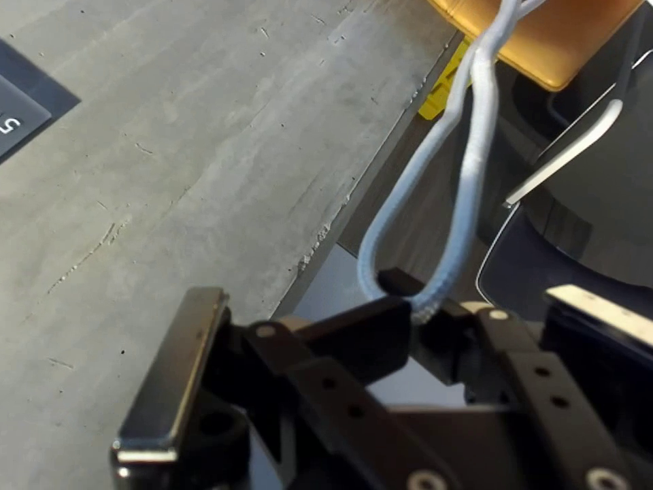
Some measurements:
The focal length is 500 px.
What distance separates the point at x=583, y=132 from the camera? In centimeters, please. 108.6
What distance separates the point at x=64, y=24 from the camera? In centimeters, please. 51.7
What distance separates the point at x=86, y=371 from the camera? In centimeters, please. 40.7
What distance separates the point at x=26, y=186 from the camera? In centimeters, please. 43.7
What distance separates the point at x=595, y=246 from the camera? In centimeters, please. 178.6
